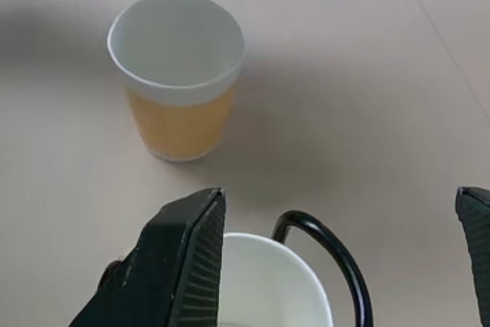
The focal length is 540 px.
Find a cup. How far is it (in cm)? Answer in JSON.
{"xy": [175, 45], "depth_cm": 32.7}
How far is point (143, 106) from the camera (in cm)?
29.8
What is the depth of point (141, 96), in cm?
29.0
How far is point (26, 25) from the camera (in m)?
0.396
